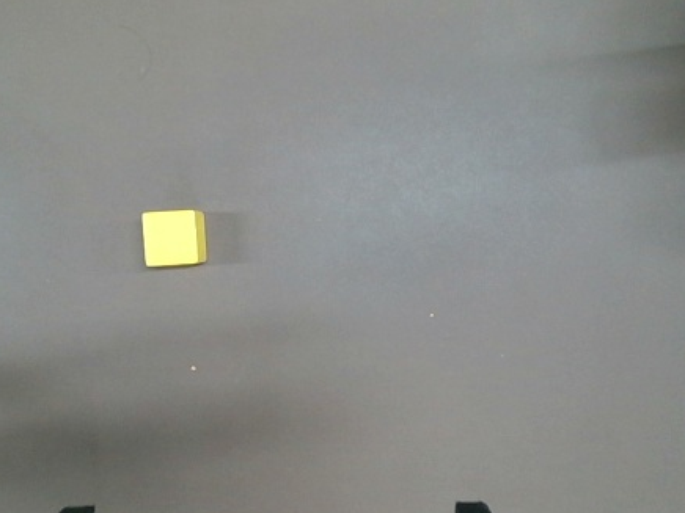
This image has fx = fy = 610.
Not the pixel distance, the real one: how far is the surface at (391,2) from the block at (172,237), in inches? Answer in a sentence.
My estimate is 12 inches.
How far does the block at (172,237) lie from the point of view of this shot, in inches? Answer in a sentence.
It's about 22 inches away.
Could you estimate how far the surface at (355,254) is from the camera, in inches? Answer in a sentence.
It's roughly 24 inches from the lens.
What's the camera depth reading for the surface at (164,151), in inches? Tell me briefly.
Roughly 24 inches.
